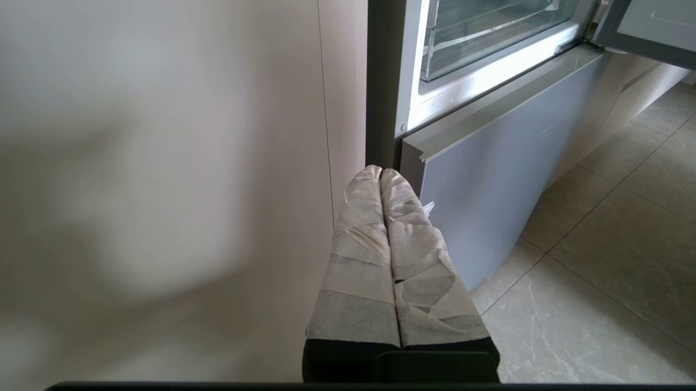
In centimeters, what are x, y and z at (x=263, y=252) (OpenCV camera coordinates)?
(-12.1, 8.1, 52.3)

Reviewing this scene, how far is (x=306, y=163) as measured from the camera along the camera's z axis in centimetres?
47.8

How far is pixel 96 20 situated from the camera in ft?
0.84

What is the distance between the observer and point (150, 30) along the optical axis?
0.915 feet

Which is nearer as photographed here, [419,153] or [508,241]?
[419,153]

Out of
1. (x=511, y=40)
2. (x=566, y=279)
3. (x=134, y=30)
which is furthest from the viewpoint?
(x=566, y=279)

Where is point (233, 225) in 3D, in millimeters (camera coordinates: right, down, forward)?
(-143, 35, 452)

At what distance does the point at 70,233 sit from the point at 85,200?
0.04 meters

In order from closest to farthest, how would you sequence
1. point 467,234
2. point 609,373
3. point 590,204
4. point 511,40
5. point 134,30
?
point 134,30 → point 511,40 → point 467,234 → point 609,373 → point 590,204

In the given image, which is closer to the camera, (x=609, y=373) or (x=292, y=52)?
(x=292, y=52)

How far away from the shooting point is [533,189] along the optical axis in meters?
0.98

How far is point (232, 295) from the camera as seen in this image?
530 millimetres

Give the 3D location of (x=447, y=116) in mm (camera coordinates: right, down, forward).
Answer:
(164, -132, 587)

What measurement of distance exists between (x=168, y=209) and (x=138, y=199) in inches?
1.34

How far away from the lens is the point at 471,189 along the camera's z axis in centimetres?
67.6

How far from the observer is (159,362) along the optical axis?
0.51 m

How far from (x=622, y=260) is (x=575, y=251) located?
6.62 inches

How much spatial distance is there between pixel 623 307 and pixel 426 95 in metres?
1.19

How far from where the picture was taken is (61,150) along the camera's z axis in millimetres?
285

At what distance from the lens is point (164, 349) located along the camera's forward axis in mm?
504

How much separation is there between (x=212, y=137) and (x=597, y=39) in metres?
0.81

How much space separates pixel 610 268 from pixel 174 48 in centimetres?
156.3

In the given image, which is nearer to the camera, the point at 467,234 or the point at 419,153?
the point at 419,153
